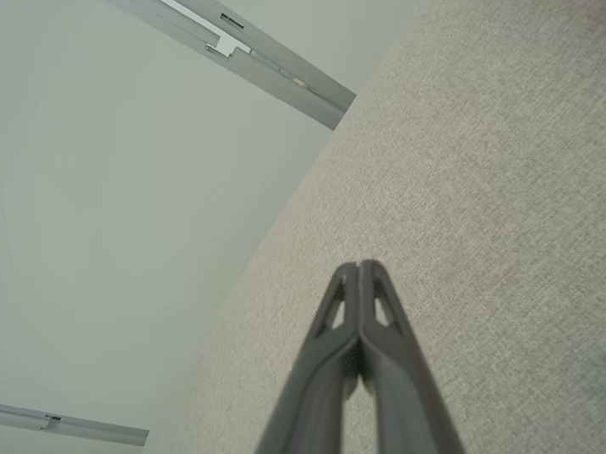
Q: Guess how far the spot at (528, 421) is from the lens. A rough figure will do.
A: 6 inches
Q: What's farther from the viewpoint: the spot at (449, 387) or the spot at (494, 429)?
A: the spot at (449, 387)
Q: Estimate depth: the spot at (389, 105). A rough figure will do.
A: 14 inches
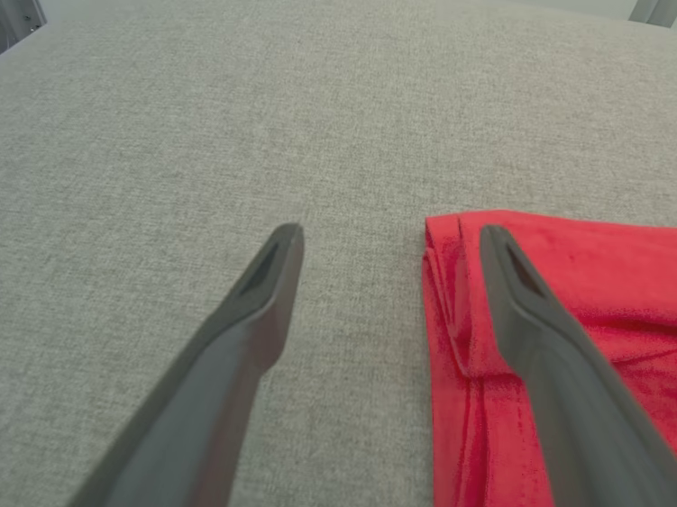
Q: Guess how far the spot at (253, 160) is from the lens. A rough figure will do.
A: 8 inches
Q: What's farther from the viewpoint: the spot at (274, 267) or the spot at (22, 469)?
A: the spot at (22, 469)
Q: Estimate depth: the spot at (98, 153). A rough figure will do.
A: 8 inches
